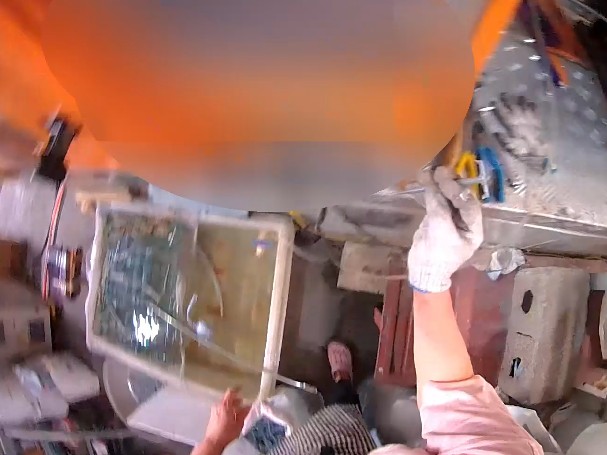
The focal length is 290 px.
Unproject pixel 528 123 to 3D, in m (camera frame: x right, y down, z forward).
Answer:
(0.450, -0.211, 0.419)

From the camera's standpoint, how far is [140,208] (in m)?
1.21

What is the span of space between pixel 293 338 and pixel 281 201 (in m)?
0.65

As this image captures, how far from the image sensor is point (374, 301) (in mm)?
1224

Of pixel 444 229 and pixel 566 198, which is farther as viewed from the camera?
pixel 566 198

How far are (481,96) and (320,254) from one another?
0.95 m

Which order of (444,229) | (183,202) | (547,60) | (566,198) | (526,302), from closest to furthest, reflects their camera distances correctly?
1. (444,229)
2. (566,198)
3. (547,60)
4. (526,302)
5. (183,202)

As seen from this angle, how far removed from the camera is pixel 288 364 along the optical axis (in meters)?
1.29

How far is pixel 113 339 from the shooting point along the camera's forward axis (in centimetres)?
119.5

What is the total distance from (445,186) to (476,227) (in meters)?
0.06

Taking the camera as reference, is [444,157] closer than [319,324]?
Yes

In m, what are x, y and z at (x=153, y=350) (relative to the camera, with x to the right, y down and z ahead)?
(-0.718, 0.573, 1.129)

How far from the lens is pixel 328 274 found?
1.26 m

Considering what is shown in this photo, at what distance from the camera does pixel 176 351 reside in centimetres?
110.7

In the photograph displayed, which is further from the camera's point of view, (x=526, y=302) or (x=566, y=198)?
(x=526, y=302)

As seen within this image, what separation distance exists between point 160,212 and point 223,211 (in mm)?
331

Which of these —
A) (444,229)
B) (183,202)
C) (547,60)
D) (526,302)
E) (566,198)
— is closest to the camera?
(444,229)

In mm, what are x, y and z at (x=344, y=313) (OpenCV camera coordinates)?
(178, 384, 1240)

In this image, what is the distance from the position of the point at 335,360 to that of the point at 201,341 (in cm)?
57.7

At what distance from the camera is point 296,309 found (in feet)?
4.21

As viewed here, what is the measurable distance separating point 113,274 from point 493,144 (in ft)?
5.27

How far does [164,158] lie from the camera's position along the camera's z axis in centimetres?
113.2

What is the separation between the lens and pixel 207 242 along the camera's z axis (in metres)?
1.16
